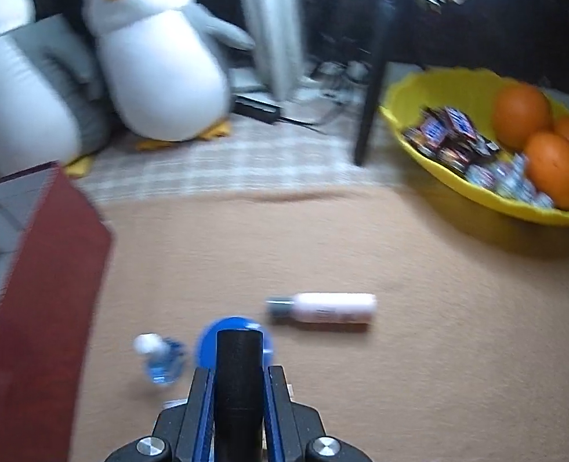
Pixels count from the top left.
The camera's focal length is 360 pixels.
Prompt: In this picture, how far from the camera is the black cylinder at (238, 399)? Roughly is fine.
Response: From where the picture was taken, the black cylinder at (238, 399) is about 99 mm away.

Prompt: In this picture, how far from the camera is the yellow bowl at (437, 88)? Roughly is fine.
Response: From where the picture was taken, the yellow bowl at (437, 88) is about 348 mm away.

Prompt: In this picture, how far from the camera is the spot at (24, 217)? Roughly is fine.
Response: From where the picture was taken, the spot at (24, 217) is about 265 mm away.

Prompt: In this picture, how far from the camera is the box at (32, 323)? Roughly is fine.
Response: From where the picture was taken, the box at (32, 323) is about 180 mm away.

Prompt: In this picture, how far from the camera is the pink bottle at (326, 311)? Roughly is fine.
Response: From where the picture was taken, the pink bottle at (326, 311) is about 231 mm away.

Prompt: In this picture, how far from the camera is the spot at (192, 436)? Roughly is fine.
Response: From where the picture was taken, the spot at (192, 436) is about 73 mm away.

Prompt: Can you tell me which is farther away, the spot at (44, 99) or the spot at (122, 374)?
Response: Of the spot at (44, 99) and the spot at (122, 374), the more remote from the camera is the spot at (44, 99).

